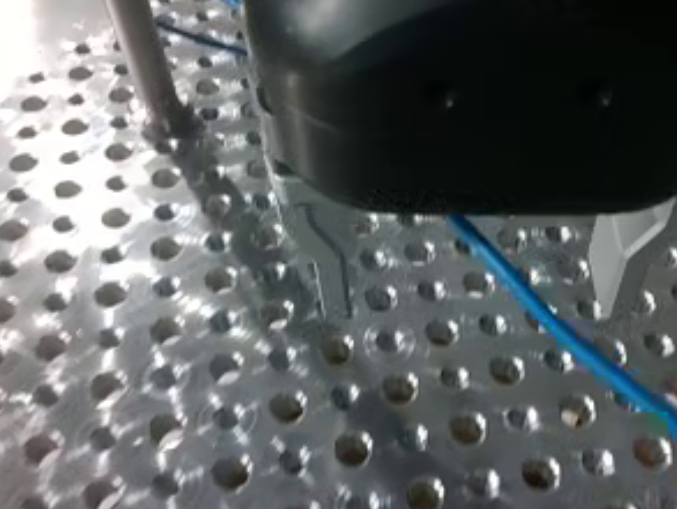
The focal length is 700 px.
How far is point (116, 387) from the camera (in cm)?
17.7
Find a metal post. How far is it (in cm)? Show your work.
Position in the image: (142, 49)
Opposite edges: (125, 56), (160, 44)
Size in the image = sqrt((160 - 125)^2 + (56 - 44)^2) = 37 px
Real size ≈ 1.1 cm
Distance = focal length * real size / size in the image = 700 * 1.1 / 37 = 20.8 cm
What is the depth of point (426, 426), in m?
0.174
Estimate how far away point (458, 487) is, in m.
0.165
